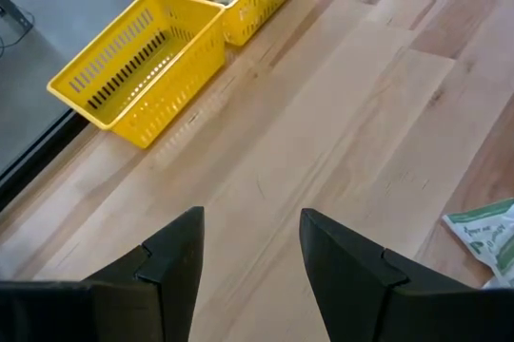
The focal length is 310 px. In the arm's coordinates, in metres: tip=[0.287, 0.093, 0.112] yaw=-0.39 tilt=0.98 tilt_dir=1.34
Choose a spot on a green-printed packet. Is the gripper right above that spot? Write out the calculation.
Green-printed packet: at (491, 233)
Going straight down, the gripper lands at: (283, 299)
Offset right in the image ≈ 0.125 m
Offset up in the image ≈ 0.027 m
Image right, in the arm's axes = (cos(yaw), sin(yaw)) = (cos(-0.39), sin(-0.39)) = (0.925, -0.380)
Image up, in the arm's axes = (-sin(yaw), cos(yaw)) = (0.380, 0.925)
Move = offset right * image right + offset up * image up = 0.125 * (0.925, -0.380) + 0.027 * (0.380, 0.925) = (0.126, -0.023) m
Target = tip + move = (0.287, 0.093) + (0.126, -0.023) = (0.413, 0.070) m
Length of the move = sqrt(0.126^2 + (-0.023)^2) = 0.128 m
Lined up (within 0.02 m)? 0.128 >= 0.02, so no
